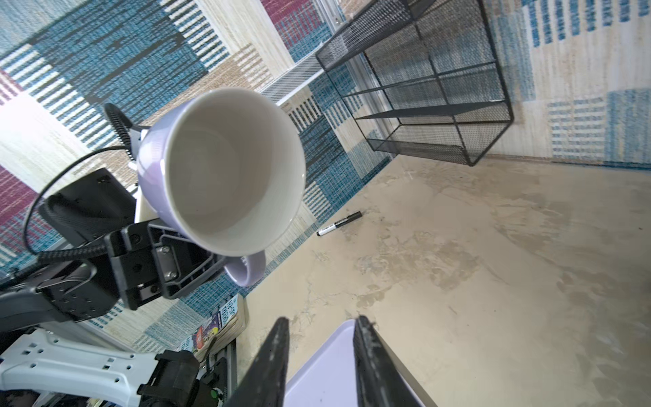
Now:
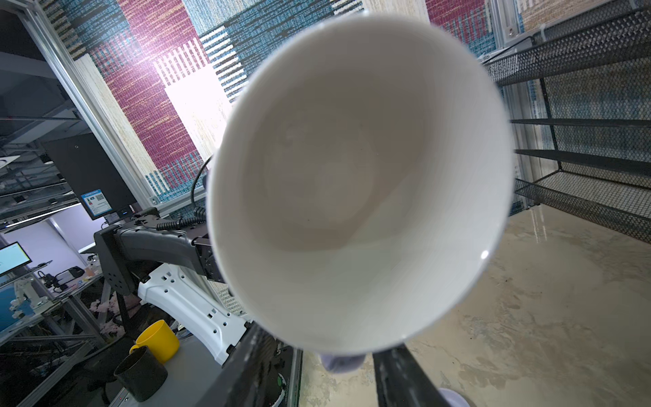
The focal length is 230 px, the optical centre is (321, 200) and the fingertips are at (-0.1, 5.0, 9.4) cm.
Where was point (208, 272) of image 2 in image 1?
[70, 313]
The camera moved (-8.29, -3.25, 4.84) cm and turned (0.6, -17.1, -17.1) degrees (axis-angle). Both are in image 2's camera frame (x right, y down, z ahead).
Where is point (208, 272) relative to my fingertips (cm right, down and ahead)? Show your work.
Match in image 1: (70, 313)
Lens distortion: small
Corrected for the turn = (70, 313) rotated by (-0.6, 17.1, 17.1) degrees = (169, 237)
Shift in x = 169 - 208 = -39 px
Pixels from centre = 169 - 321 = -152 px
Depth = (focal length · move right - pixels from centre · move ahead) / shift = (230 · (-8.29) - (-152) · 4.84) / (-39) = (-1906.7 - (-735.68)) / (-39) = -1171.02 / (-39) = 30.0 cm
Right of the camera ≈ -14.9 cm
Down from the camera ≈ 8.8 cm
Offset = (right, down, depth) - fingertips = (-14.9, 8.8, 30.0) - (-0.1, 5.0, 9.4) = (-14.8, 3.8, 20.6) cm
If I closed now, would that point be between the fingertips? no
